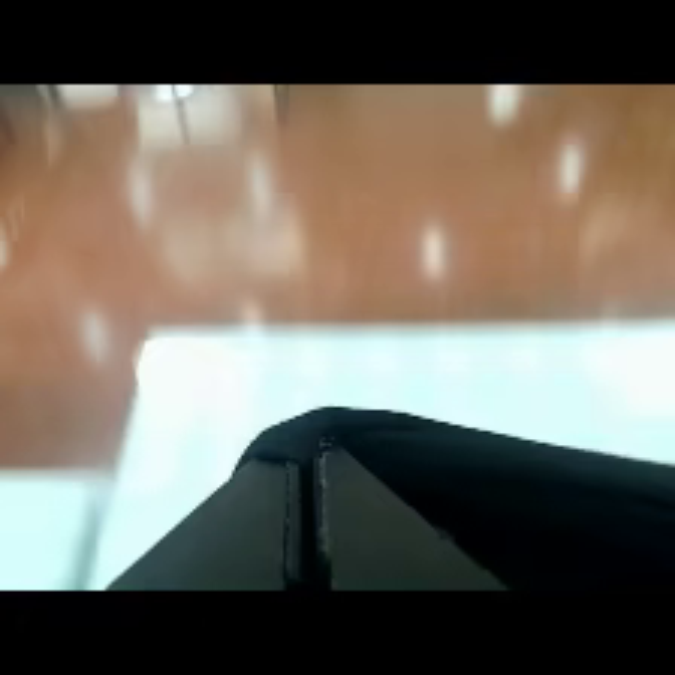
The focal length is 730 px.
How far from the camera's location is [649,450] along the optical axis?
69.9cm

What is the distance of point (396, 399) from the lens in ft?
2.544

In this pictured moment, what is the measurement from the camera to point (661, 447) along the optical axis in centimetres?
70.1
